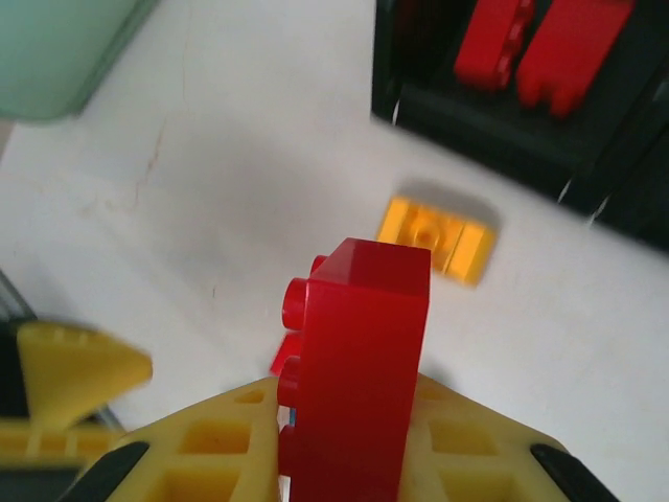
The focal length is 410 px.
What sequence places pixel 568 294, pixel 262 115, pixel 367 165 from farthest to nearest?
1. pixel 262 115
2. pixel 367 165
3. pixel 568 294

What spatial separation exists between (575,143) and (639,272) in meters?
0.07

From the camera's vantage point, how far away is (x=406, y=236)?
0.741 ft

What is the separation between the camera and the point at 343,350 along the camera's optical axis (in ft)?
0.21

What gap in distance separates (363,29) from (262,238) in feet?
0.50

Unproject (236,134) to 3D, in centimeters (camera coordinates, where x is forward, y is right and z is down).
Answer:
(30.1, -7.0, -8.6)

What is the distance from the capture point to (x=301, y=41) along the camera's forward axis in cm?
28.0

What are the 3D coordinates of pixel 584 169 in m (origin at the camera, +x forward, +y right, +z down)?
(0.165, 0.102, -0.033)

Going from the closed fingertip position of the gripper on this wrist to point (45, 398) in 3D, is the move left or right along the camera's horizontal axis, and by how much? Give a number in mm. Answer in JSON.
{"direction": "left", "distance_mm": 142}

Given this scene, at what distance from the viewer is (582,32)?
0.588ft

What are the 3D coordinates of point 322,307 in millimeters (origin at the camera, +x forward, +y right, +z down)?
(62, -2, 9)

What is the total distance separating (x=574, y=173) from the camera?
0.555ft

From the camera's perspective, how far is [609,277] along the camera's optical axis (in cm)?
20.1

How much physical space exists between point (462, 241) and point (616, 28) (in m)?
0.11

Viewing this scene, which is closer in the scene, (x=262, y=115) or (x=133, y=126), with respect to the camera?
(x=262, y=115)

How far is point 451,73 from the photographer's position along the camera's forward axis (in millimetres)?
233

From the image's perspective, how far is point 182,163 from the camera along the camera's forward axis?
323 millimetres

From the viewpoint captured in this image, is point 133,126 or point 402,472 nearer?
point 402,472

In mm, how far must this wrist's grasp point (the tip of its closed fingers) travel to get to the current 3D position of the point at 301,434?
27

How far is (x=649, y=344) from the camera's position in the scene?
194 millimetres

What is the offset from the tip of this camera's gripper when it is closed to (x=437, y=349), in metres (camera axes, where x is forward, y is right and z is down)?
(0.142, 0.059, 0.023)

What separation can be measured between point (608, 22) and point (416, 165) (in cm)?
10.8

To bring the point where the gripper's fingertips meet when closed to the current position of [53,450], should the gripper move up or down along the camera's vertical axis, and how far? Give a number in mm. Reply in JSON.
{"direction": "down", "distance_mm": 33}

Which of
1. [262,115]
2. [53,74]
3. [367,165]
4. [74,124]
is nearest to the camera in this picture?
[367,165]

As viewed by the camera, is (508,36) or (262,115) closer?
(508,36)

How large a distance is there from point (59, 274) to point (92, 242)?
0.185 feet

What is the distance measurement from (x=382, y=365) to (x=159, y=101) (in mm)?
342
